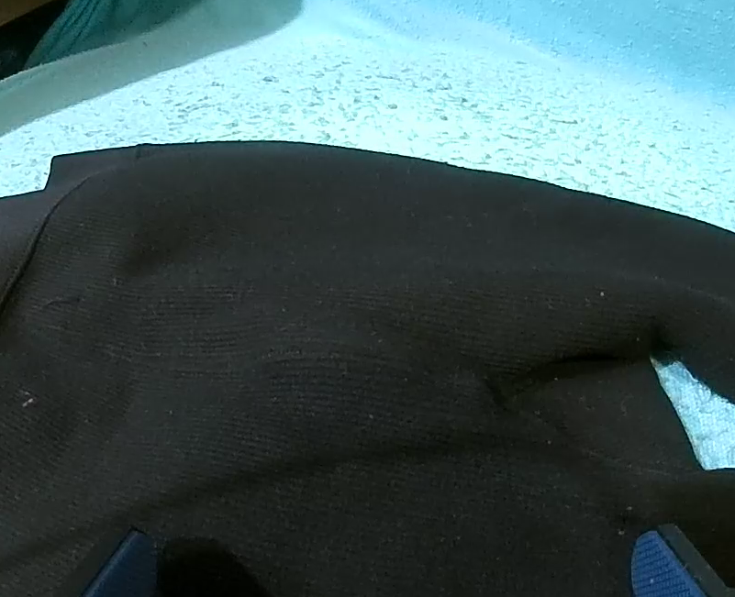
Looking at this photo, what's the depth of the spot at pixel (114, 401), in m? Approximately 0.143 m.
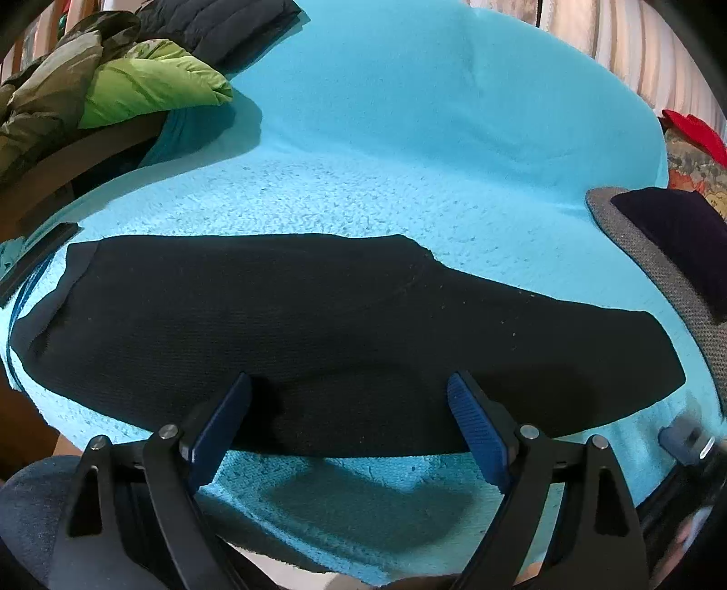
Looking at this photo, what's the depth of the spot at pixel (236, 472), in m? Approximately 0.096 m.
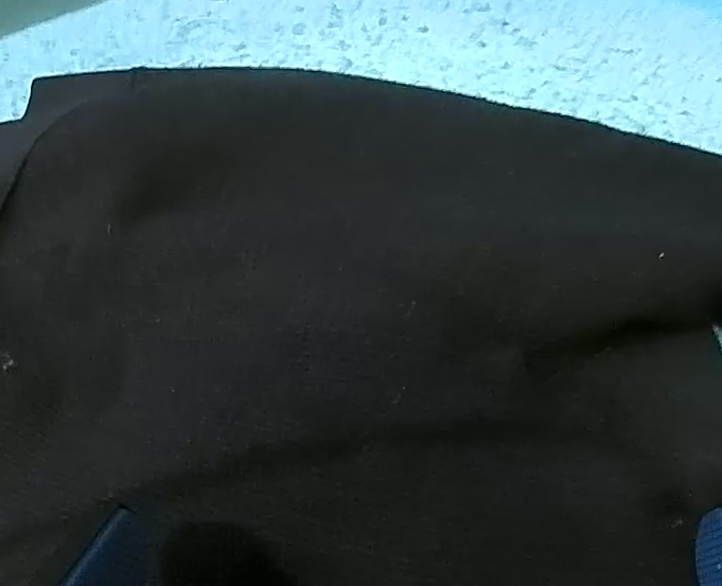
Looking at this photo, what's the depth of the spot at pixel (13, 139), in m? Approximately 0.192 m.
